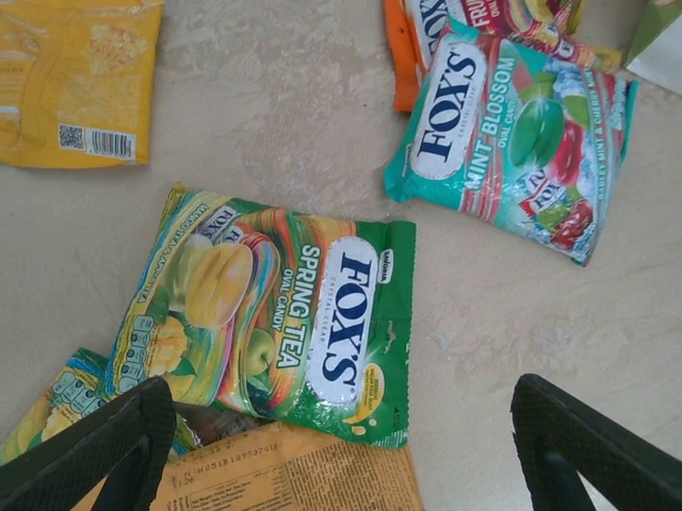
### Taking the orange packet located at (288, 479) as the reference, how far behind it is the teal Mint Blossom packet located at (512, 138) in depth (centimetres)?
Roughly 5.3 centimeters

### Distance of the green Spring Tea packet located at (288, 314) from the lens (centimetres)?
Roughly 22.8 centimeters

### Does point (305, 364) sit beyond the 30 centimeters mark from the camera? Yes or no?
No

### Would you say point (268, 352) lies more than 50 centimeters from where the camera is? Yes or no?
No

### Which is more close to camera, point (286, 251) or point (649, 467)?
Point (649, 467)

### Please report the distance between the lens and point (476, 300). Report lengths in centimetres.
Roughly 27.3 centimeters

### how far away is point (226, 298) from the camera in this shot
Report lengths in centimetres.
Roughly 22.8 centimeters

